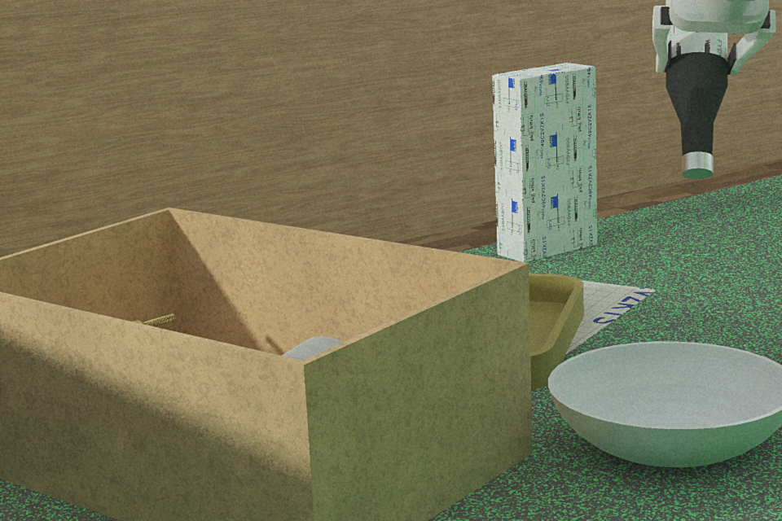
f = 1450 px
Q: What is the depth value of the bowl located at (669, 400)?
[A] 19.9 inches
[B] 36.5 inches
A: [B]
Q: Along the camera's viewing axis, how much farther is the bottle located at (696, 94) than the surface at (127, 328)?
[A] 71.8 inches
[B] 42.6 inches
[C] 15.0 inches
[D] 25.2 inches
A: [D]
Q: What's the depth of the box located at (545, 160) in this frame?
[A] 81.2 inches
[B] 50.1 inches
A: [B]
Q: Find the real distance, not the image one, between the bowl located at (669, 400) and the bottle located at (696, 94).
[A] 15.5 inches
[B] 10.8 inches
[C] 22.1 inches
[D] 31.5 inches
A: [C]
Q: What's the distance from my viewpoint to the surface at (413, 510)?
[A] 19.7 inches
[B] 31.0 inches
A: [B]
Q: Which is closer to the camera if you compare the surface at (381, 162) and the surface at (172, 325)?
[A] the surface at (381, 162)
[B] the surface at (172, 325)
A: [B]
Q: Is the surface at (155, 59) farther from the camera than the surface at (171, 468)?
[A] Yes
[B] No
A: [A]
